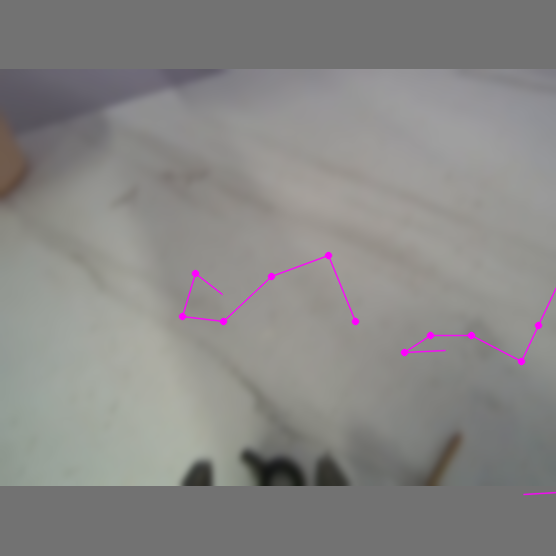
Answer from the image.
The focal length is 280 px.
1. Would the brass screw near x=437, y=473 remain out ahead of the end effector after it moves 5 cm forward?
no
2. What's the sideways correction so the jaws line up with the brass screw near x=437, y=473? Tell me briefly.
About 8.1 cm right.
